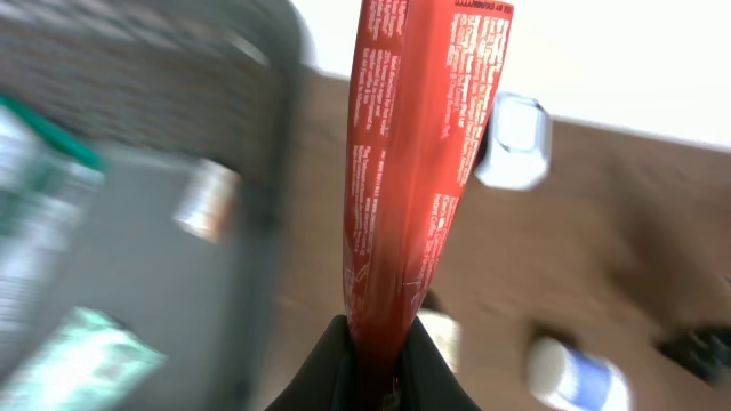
nearer item, the surface at 319,200 vs the surface at 632,255 ... the surface at 319,200
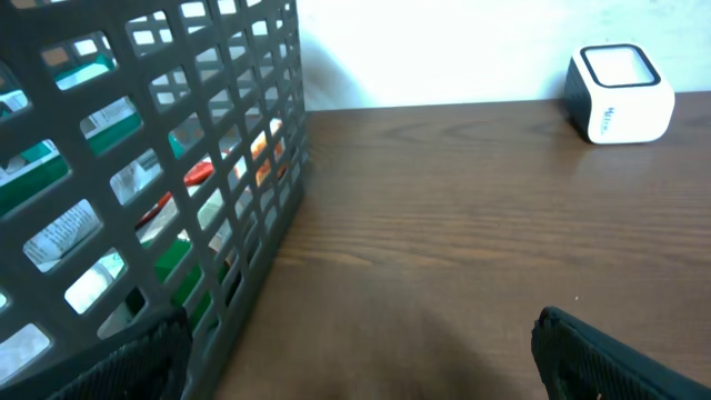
nearer item, the surface at 18,136 vs the surface at 114,248 ... the surface at 18,136
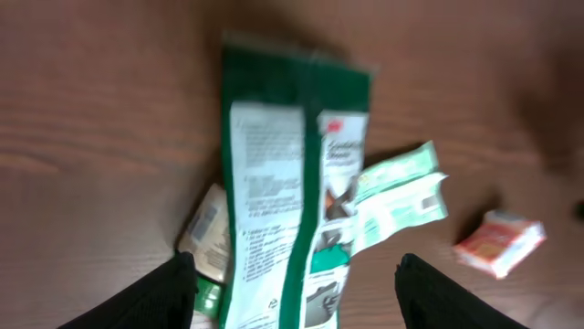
nearer item, the surface at 380,234 vs the surface at 207,204 ... the surface at 207,204
